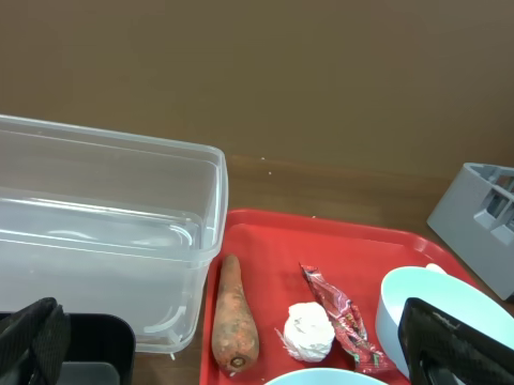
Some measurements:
- In the camera image, which side of the red candy wrapper at pixel column 373, row 363, right or left, is the one nearer the gripper?
[A] right
[B] left
- B
- Would telling the robot to swing its gripper rightward in the camera frame send it toward it or away from it, with respect to the red candy wrapper at pixel column 373, row 363?
[A] away from it
[B] toward it
- B
- In the picture, is moving to the red tray at pixel column 356, row 251 from the centre a move towards or away from the right edge?
[A] away from
[B] towards
- B
